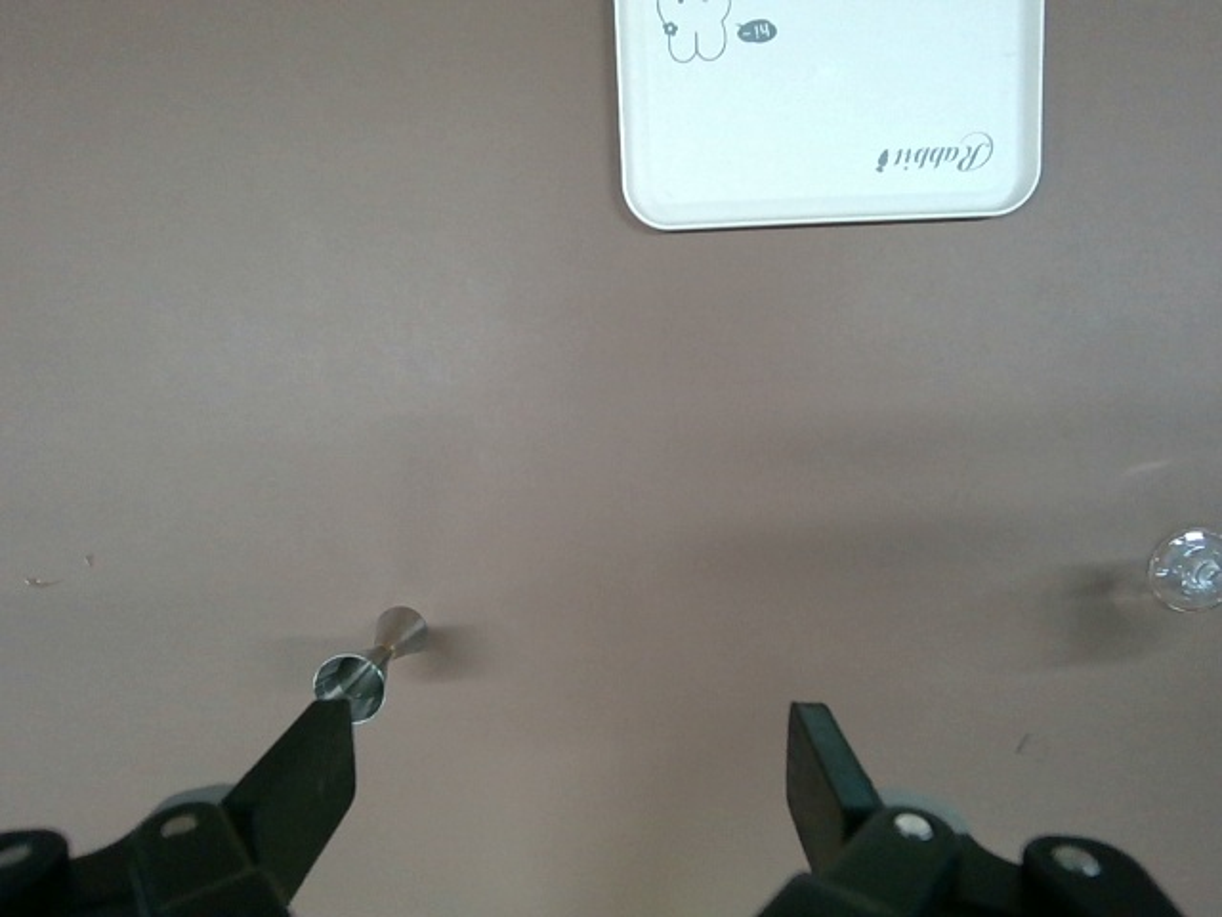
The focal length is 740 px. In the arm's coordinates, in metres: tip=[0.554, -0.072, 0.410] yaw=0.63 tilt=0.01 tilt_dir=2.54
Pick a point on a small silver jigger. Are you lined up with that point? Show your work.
Small silver jigger: at (354, 677)
Spot straight below the gripper: (606, 505)
Error right in the image ≈ -0.169 m
Error up in the image ≈ -0.099 m
Image right, in the arm's axes = (cos(yaw), sin(yaw)) = (cos(0.63), sin(0.63)) = (0.808, 0.589)
Image up, in the arm's axes = (-sin(yaw), cos(yaw)) = (-0.589, 0.808)
Move = error right · image right + error up · image up = -0.169 · (0.808, 0.589) + (-0.099) · (-0.589, 0.808) = (-0.078, -0.180) m
New position = tip + move = (0.554, -0.072) + (-0.078, -0.180) = (0.476, -0.252) m
Distance to move = √((-0.078)² + (-0.180)²) = 0.196 m
Lined up (within 0.02 m)? 0.196 ≥ 0.02, so no
